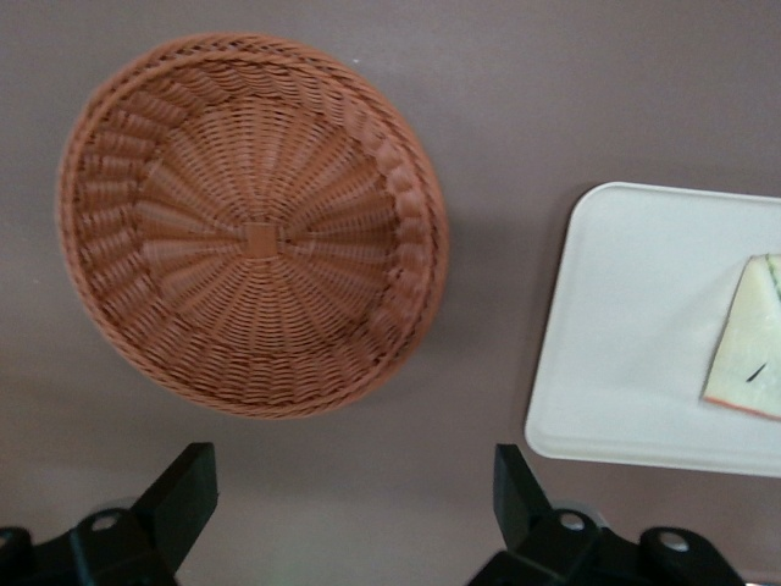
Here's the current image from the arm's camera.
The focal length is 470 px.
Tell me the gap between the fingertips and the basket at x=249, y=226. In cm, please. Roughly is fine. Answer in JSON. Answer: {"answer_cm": 28}
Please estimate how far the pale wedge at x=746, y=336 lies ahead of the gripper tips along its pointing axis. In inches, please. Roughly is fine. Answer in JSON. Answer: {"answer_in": 10}
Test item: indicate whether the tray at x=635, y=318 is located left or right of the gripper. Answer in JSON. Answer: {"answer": "right"}
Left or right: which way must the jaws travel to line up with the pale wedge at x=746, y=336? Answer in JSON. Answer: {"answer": "right"}
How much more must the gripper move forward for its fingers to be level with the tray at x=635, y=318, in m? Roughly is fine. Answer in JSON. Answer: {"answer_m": 0.26}
